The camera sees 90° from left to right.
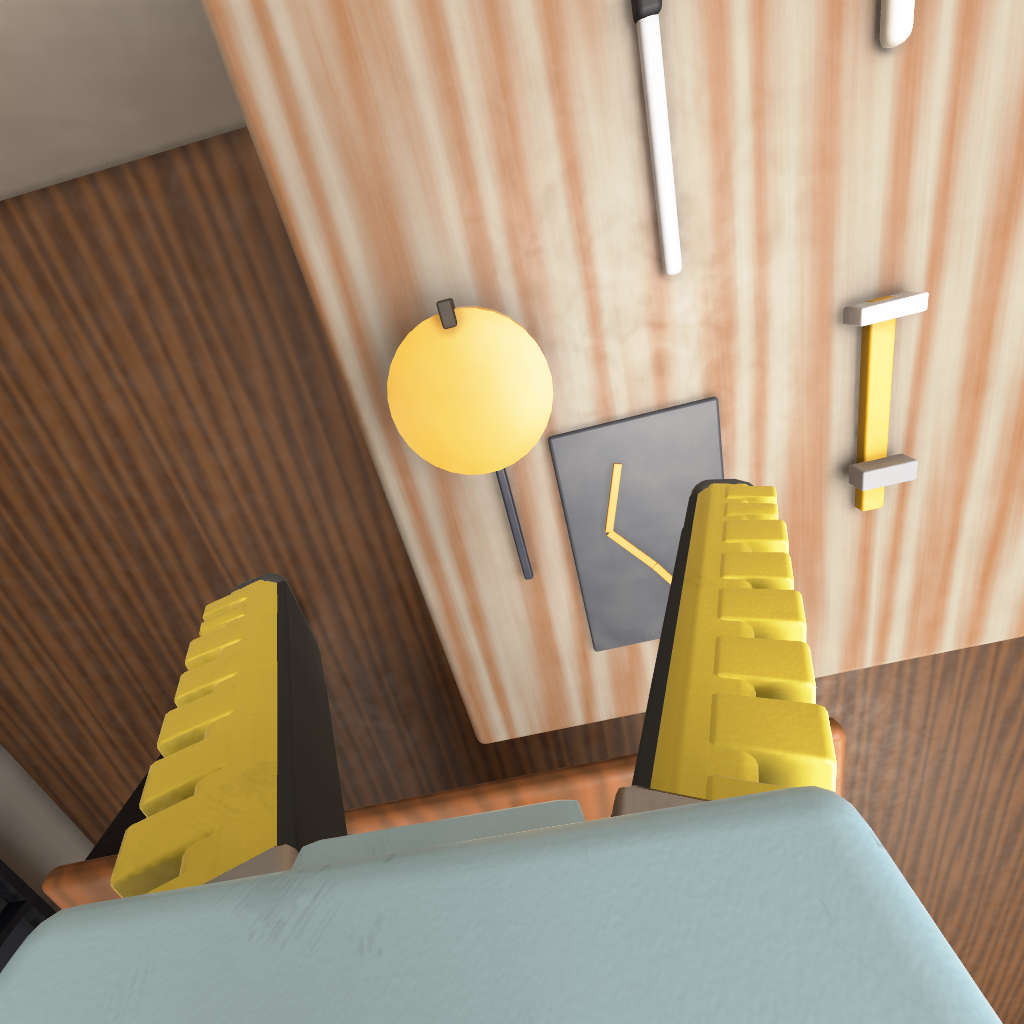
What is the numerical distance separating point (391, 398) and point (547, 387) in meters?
0.113

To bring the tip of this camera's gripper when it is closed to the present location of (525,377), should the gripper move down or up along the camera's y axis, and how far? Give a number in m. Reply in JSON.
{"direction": "up", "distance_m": 0.112}

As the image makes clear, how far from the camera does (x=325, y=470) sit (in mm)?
1267

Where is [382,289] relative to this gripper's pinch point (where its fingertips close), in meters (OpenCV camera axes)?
(-0.103, -0.203, 0.285)

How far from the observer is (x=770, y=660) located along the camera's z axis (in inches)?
2.78

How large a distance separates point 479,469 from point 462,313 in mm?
112

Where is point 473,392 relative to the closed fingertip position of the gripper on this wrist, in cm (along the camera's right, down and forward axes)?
(-2.2, -10.2, 22.5)

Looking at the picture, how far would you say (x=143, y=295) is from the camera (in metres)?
1.094

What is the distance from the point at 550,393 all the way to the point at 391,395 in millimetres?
115

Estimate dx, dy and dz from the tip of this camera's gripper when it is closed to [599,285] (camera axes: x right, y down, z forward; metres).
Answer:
(0.079, -0.207, 0.288)

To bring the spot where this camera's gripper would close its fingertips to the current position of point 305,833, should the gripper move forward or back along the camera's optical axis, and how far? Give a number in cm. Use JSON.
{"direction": "back", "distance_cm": 6.9}

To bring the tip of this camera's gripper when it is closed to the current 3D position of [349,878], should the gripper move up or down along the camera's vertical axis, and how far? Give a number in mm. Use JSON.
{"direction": "down", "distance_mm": 16}

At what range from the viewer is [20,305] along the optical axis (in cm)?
109.6

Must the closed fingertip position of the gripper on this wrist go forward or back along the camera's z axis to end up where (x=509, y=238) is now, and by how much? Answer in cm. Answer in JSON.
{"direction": "forward", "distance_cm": 27.2}

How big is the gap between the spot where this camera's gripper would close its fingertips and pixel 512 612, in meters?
0.432

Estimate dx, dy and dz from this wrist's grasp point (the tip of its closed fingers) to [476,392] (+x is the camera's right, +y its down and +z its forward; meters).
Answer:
(-0.020, -0.102, 0.225)

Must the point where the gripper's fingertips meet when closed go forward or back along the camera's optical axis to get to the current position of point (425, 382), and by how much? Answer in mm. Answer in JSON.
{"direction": "forward", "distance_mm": 221}

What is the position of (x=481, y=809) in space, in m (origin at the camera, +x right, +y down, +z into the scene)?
(-0.042, 0.408, 0.696)

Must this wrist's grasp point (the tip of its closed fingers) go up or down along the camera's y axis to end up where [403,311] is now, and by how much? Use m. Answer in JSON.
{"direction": "up", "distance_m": 0.187}

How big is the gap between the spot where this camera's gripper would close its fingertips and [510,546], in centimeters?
38.8
